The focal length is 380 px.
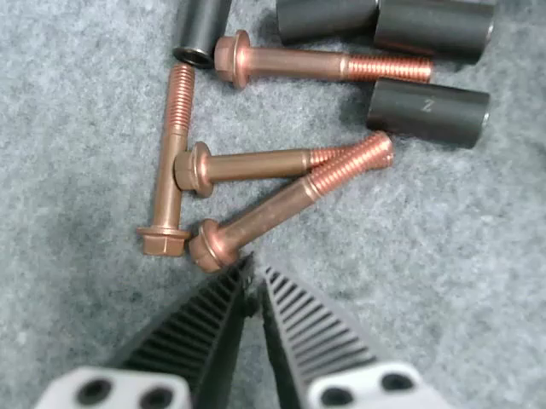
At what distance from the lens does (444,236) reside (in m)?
0.124

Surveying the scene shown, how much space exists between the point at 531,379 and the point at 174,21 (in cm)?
17.6

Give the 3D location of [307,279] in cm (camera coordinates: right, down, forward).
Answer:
(1.2, 2.6, 13.3)

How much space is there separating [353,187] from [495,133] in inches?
1.85

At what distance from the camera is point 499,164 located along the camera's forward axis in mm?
121

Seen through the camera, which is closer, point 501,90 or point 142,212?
point 501,90

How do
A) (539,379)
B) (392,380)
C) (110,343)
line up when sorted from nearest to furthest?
1. (392,380)
2. (539,379)
3. (110,343)

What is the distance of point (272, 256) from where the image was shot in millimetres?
136

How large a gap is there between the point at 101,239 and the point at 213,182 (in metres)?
0.054

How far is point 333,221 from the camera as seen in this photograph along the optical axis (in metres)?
0.132

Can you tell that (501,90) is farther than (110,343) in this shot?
No

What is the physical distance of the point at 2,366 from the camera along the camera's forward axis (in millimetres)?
160

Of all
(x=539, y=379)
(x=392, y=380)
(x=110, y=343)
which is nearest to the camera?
(x=392, y=380)

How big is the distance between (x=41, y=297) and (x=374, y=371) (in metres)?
0.142

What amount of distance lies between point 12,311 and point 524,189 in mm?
197

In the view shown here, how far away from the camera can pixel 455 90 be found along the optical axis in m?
0.116

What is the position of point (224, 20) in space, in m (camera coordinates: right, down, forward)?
(-0.018, -0.067, 0.142)

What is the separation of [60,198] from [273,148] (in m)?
0.092

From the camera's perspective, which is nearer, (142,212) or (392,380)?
(392,380)

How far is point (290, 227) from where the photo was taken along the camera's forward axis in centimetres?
13.5

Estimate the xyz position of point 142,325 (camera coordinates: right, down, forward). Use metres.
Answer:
(-0.049, 0.046, 0.147)

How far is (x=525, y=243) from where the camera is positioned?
118 millimetres

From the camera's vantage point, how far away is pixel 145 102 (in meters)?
0.155
